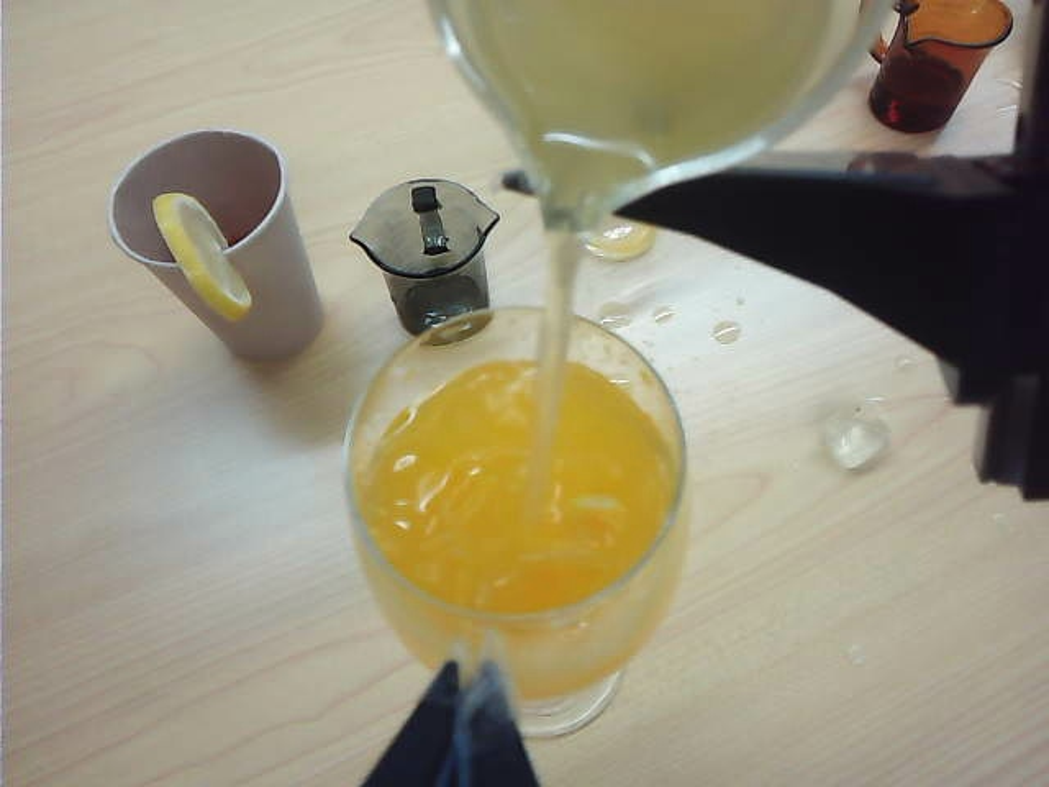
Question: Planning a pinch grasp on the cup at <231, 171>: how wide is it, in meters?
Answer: My estimate is 0.064 meters.

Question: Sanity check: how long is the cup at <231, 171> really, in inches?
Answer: Maybe 4.1 inches.

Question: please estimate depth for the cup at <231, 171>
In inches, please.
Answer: The depth is 13.6 inches.

